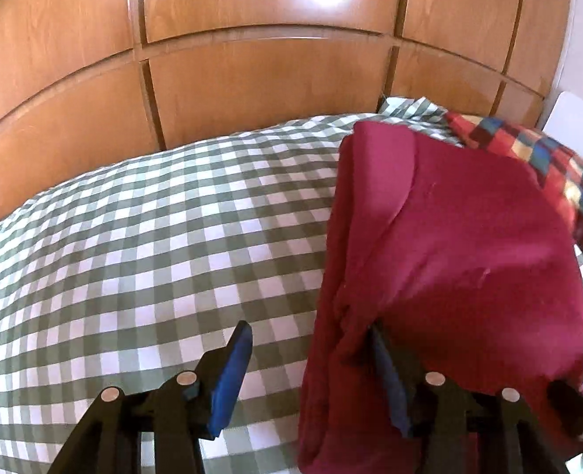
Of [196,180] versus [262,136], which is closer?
[196,180]

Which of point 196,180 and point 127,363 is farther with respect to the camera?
point 196,180

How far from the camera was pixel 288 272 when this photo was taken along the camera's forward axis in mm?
180

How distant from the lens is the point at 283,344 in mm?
146

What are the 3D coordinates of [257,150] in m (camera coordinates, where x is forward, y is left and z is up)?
(0.292, 0.038, 0.097)

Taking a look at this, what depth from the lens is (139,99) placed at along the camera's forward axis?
300 mm

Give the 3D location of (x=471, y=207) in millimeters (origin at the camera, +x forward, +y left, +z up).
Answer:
(142, -110, 21)

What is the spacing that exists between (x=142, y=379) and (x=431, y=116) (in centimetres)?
52.4

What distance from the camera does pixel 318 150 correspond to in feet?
0.97

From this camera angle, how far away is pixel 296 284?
0.17 meters

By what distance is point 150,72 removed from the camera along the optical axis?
0.28 meters

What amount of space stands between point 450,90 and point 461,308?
567 millimetres

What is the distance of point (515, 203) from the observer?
0.15 metres

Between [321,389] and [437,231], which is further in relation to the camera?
[437,231]

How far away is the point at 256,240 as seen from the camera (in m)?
0.20

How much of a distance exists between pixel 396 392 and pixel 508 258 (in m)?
0.11

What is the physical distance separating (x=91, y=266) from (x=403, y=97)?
1.766 feet

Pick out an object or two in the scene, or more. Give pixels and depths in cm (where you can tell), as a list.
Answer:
- multicoloured checked cloth (579, 195)
- folded dark-red garment (447, 248): 12.1 cm
- green-and-white checked bed cover (130, 239): 19.9 cm
